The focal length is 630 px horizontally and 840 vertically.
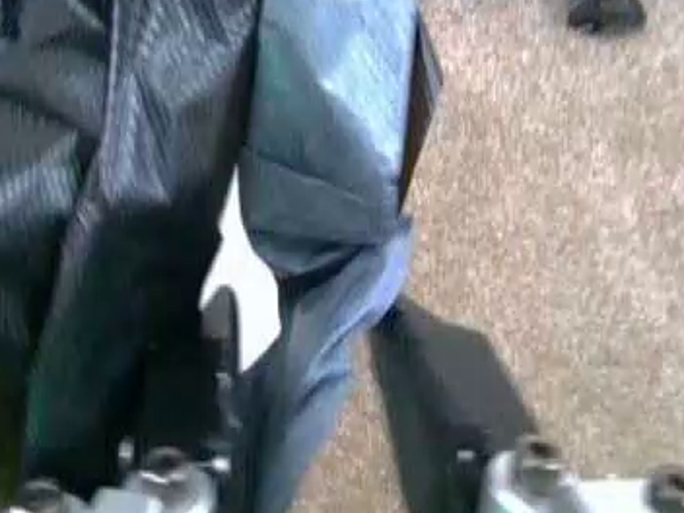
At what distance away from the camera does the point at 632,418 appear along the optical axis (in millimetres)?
370

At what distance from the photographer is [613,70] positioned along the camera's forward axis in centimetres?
48.9

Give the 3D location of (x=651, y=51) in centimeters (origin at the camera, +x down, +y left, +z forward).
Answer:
(-10.8, -21.6, 49.9)

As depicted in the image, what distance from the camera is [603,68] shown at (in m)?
0.491

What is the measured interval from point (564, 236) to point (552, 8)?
16.0 cm

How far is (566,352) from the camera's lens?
1.271 ft

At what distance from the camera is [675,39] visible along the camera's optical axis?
1.653 ft

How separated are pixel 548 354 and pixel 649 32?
228 millimetres

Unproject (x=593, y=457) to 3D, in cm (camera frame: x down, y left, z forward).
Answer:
(8.2, -13.3, 35.9)

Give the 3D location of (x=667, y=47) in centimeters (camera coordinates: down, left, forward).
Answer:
(-11.0, -22.7, 50.0)

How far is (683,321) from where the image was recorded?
39.9cm

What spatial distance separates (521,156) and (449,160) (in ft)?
0.154

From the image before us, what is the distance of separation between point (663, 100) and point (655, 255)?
0.338ft

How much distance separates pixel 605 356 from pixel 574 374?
21 millimetres

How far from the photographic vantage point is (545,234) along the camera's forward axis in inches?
16.77

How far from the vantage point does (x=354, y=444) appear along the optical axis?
1.184ft

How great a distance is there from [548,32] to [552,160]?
94 millimetres

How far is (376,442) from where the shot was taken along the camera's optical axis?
1.185 ft
